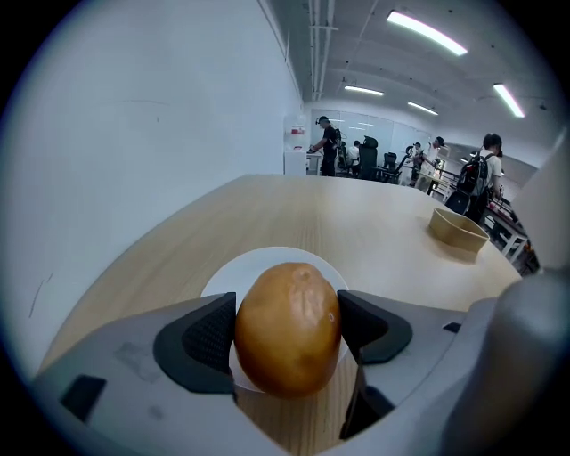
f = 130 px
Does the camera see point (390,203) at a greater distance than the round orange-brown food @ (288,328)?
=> Yes.
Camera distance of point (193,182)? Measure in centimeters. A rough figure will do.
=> 37 centimeters.
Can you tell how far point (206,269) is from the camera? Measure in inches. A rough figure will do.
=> 6 inches.
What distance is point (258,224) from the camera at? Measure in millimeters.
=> 248 millimeters.
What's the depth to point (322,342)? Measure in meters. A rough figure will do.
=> 0.07 meters.
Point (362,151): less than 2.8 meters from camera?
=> Yes.
